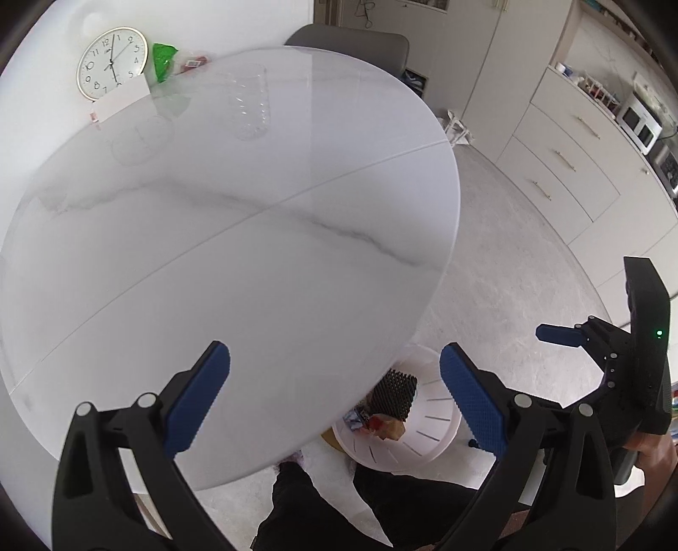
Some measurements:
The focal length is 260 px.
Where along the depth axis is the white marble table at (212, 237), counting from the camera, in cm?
27.9 cm.

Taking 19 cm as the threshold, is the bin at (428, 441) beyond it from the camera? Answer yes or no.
Yes.

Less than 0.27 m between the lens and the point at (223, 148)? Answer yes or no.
No.

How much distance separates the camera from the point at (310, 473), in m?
0.735 m.

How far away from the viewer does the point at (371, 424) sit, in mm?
516 mm.

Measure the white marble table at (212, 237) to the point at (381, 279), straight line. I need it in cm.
19.8 cm.

